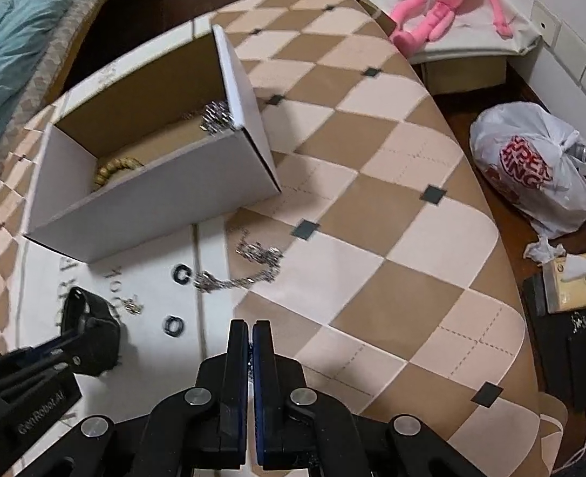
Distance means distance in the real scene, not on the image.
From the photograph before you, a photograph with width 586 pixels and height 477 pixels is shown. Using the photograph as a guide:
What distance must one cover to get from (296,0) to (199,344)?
0.373m

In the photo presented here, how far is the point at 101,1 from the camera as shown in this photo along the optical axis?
931mm

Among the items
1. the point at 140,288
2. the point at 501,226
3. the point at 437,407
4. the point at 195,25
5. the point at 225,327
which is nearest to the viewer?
the point at 437,407

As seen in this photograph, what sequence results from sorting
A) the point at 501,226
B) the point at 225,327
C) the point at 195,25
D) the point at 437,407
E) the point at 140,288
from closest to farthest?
1. the point at 437,407
2. the point at 225,327
3. the point at 140,288
4. the point at 195,25
5. the point at 501,226

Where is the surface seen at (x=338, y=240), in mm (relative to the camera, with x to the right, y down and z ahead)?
(28, 1, 200)

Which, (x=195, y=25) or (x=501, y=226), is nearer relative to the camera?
(x=195, y=25)

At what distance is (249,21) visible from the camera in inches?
12.69

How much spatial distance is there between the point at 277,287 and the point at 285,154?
9.6cm

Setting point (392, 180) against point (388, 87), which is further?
point (388, 87)

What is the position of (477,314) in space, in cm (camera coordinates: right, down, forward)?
(10.4, 4.1, 16.2)

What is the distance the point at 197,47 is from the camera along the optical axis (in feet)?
0.722

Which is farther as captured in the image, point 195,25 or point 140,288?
point 195,25

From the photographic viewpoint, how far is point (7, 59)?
0.446m

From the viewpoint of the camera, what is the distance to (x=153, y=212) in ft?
0.672

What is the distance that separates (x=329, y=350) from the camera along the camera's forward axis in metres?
0.177

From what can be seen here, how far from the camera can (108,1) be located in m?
1.661

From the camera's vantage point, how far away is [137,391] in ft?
0.635

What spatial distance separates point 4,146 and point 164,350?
58.8cm

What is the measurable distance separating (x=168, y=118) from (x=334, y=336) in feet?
0.765

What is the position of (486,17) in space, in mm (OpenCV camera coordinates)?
(472, -505, 549)

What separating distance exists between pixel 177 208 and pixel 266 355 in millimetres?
141

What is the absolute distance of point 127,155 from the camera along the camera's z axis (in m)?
0.281

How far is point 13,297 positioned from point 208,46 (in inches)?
12.76
